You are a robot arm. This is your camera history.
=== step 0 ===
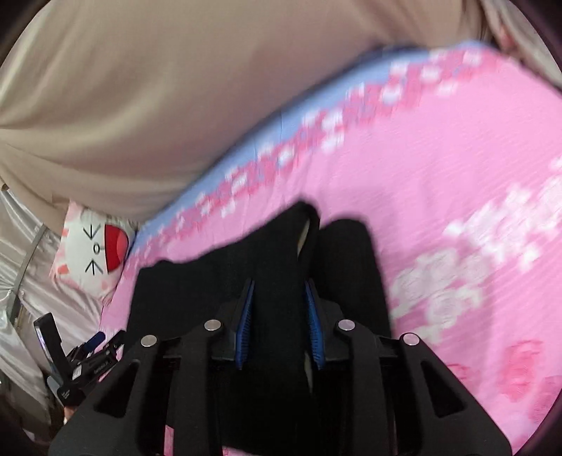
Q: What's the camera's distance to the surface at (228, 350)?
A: ~67 millimeters
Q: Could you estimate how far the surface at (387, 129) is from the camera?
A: ~208 millimeters
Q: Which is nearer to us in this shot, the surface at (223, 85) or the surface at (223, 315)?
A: the surface at (223, 315)
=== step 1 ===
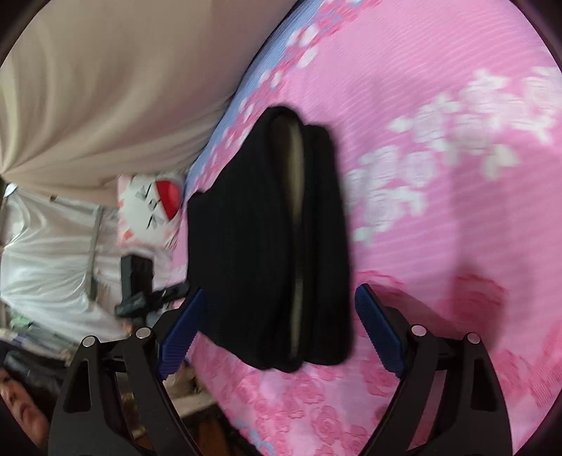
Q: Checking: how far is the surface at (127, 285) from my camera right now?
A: ~277 millimeters
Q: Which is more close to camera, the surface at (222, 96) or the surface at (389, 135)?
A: the surface at (389, 135)
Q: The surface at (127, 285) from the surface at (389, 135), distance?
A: ~380 millimeters
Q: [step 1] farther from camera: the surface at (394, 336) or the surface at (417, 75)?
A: the surface at (417, 75)
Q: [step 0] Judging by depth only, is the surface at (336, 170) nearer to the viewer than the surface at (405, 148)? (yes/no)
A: no
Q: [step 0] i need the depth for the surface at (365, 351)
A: ~60 millimeters
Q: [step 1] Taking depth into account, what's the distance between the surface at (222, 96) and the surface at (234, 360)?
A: ~546 millimeters
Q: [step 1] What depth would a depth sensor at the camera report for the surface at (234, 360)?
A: ~219 millimeters
